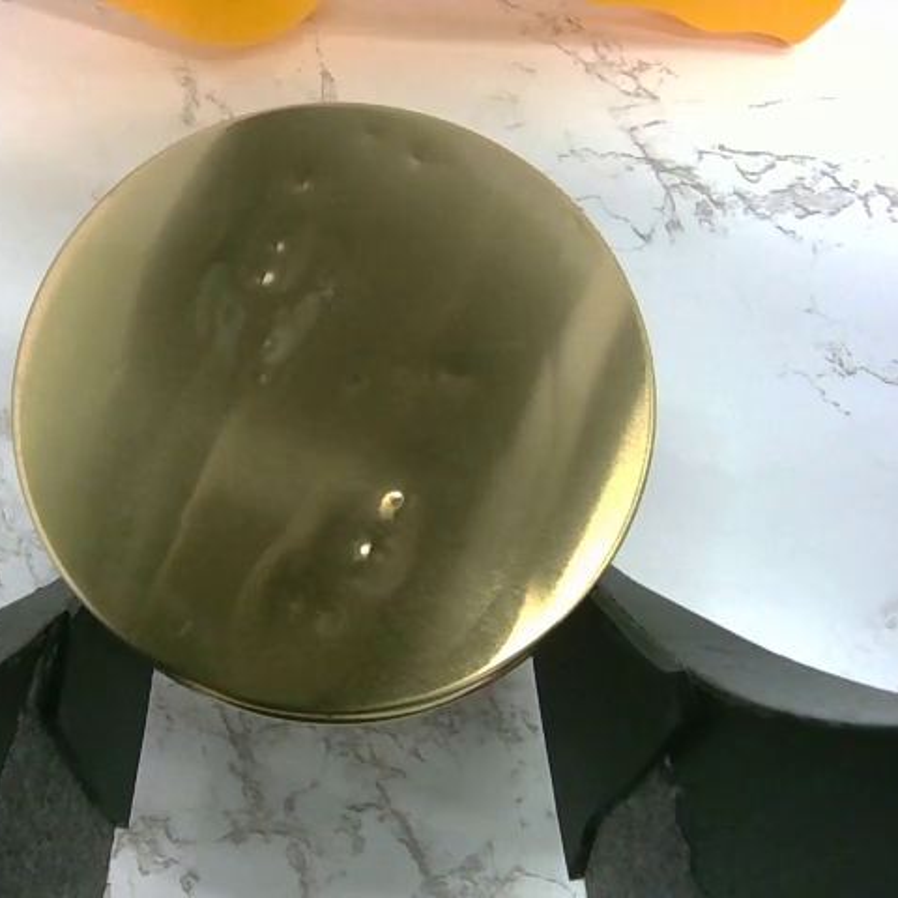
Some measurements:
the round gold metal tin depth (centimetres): 9.2
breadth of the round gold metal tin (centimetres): 8.0
